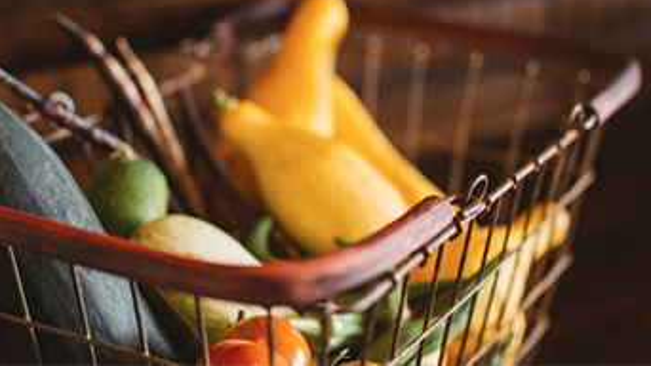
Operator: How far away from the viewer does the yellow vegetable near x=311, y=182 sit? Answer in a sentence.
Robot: Along the camera's viewing axis, the yellow vegetable near x=311, y=182 is 1025 mm out.
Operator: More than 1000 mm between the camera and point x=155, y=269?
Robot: No
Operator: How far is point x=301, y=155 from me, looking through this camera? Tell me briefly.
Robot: The camera is separated from point x=301, y=155 by 1032 mm.
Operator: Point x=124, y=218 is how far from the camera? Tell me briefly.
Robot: Judging by eye, point x=124, y=218 is 940 mm from the camera.
